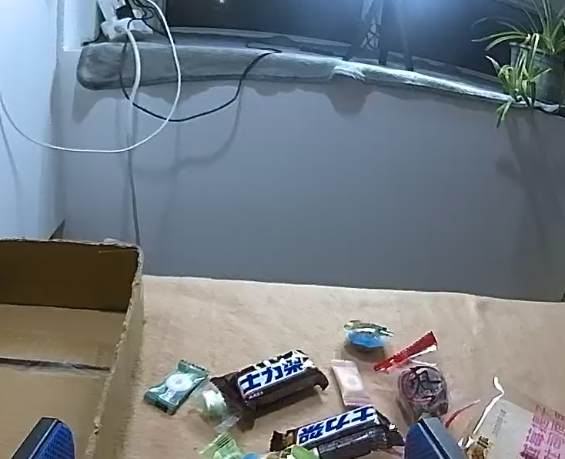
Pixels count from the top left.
What's the camera depth reading for the point at column 307, row 1?
56.0 inches

Camera-to-point at column 112, row 233 range?
33.5 inches

Find the depth of the point at column 182, row 304.
16.0 inches

Estimate the camera's range to the point at column 226, row 381.
12.2 inches

What depth does the camera see the point at column 340, row 25 at?
57.5 inches

Which of the point at column 131, row 249 or the point at column 553, row 247 is the shorter distance from the camera?
the point at column 131, row 249

Now find how far the point at column 340, row 25 is from the point at column 307, row 1.
5.2 inches

